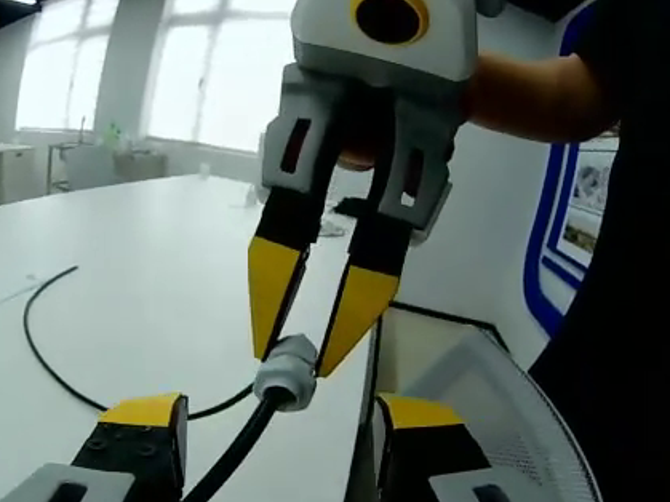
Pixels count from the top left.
Which sits in front relative to the camera, pixel <91, 119> or pixel <357, 18>?
pixel <357, 18>
Let me know the depth of pixel <253, 176>.
2.48 m
need distance pixel <98, 13> to pixel <419, 250>
4.03 m
What is the distance between the camera and pixel <98, 13>?
2.29 m
Give the depth of pixel <419, 250> relative to the camera.
2.43 m
